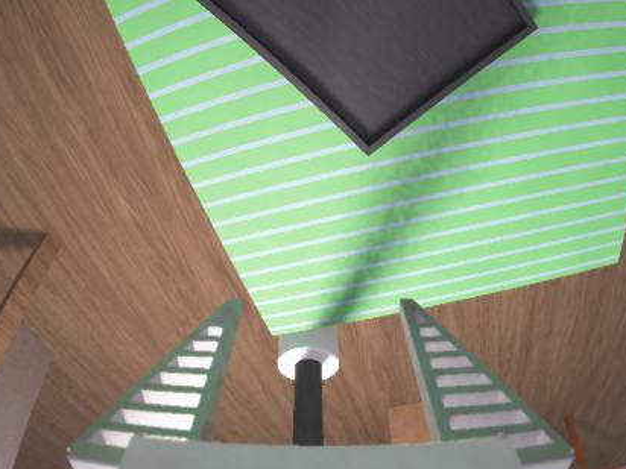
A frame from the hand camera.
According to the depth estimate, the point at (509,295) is 1652 mm from the camera.
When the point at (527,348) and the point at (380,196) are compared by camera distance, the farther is the point at (527,348).
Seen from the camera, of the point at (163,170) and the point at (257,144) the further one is the point at (163,170).
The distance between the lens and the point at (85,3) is 969 mm.
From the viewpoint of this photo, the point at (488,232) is 505 mm away.
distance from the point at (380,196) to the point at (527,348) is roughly 1783 mm
